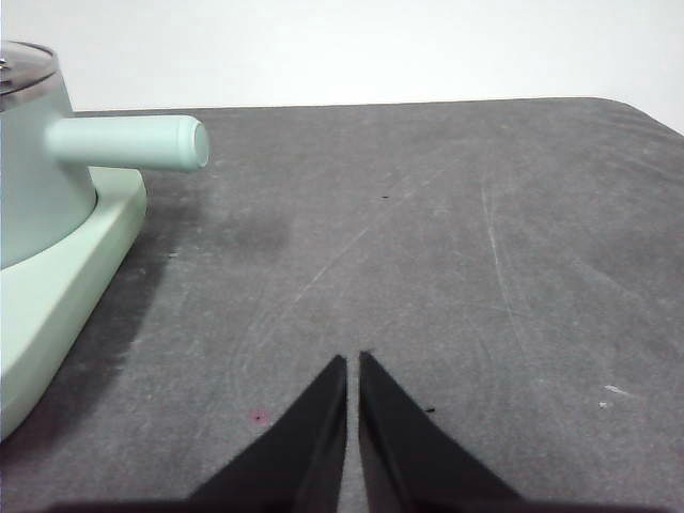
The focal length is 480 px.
Depth order question: does the point at (224, 81) come after the point at (15, 167) going away from the camera? Yes or no? Answer: yes
Estimate the distance between the camera and the point at (410, 172). Answer: It's about 50.3 centimetres away.
How far does the point at (639, 382) lie from the point of view of this shot? Answer: Close to 26.9 centimetres.
Which is farther from the spot the photo was taken from, the point at (154, 403) or the point at (348, 154)? Answer: the point at (348, 154)
What distance is there between the point at (154, 403) and the point at (410, 172)? Answer: The distance is about 34.0 centimetres.
Can you tell how far the point at (301, 57) is from the camera? Answer: Somewhere near 65.4 centimetres.
